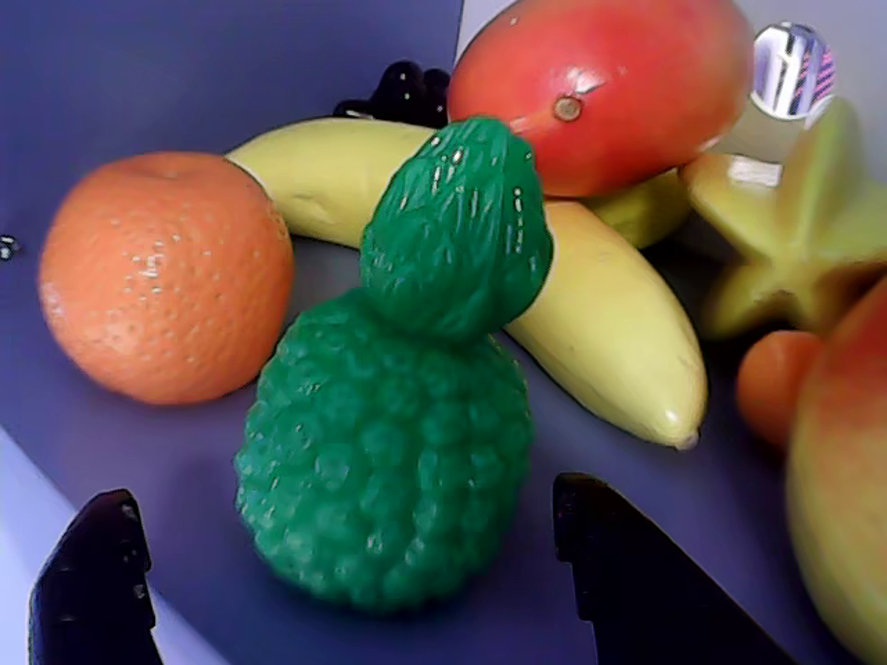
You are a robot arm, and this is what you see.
gripper aperture needed for the pineapple at (388,470)? Answer in millimetres.
34
Looking at this picture, how long is the pineapple at (388,470)? Answer in millimetres.
69
Measure the straight-line distance from the yellow banana at (610,333) to the star fruit at (798,236). Answer in millimetres.
45
Which is nearer in depth, the red-yellow mango at (610,90) or the pineapple at (388,470)?
pineapple
Find the depth of the star fruit at (798,236). Answer in millimetres.
186
